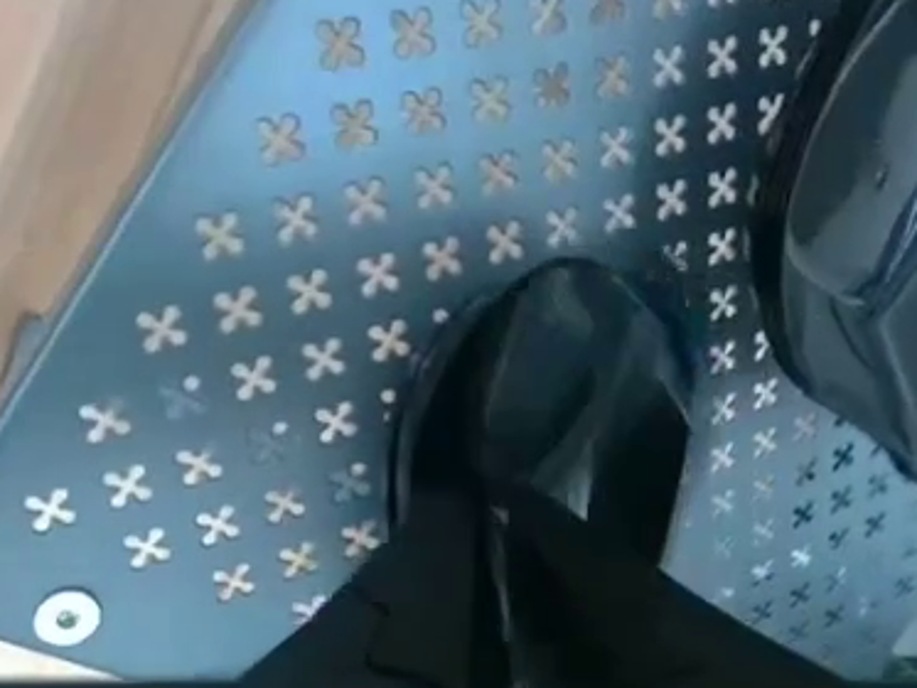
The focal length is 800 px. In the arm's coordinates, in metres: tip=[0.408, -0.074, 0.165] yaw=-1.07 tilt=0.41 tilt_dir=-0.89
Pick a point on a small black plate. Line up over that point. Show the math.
Small black plate: pixel (547, 389)
Going straight down, the gripper lands at: (435, 462)
Error right in the image ≈ 0.014 m
Error up in the image ≈ 0.014 m
Image right, in the arm's axes = (cos(yaw), sin(yaw)) = (cos(-1.07), sin(-1.07)) = (0.480, -0.877)
Image up, in the arm's axes = (-sin(yaw), cos(yaw)) = (0.877, 0.480)
Move = error right × image right + error up × image up = 0.014 × (0.480, -0.877) + 0.014 × (0.877, 0.480) = (0.019, -0.006) m
Goal = tip + move = (0.408, -0.074) + (0.019, -0.006) = (0.427, -0.080) m
Distance to move = √(0.019² + (-0.006)²) = 0.01992 m
Lined up before moving (within 0.02 m)? 0.01992 < 0.02, so yes
